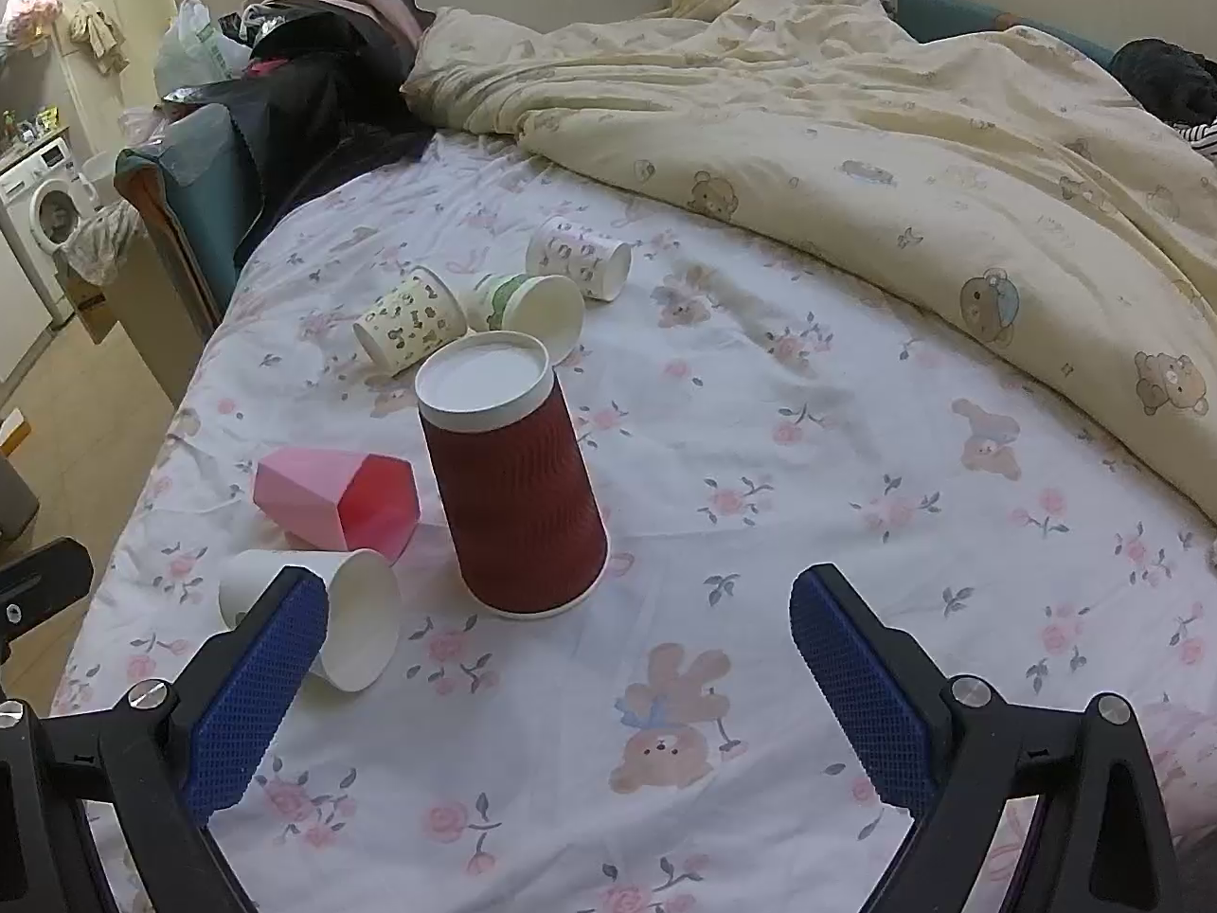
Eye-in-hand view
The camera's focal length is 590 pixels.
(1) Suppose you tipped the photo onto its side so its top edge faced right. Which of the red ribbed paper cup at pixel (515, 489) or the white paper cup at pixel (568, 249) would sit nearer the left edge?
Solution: the red ribbed paper cup
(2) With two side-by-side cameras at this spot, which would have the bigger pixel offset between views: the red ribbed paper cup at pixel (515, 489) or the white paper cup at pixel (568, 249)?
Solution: the red ribbed paper cup
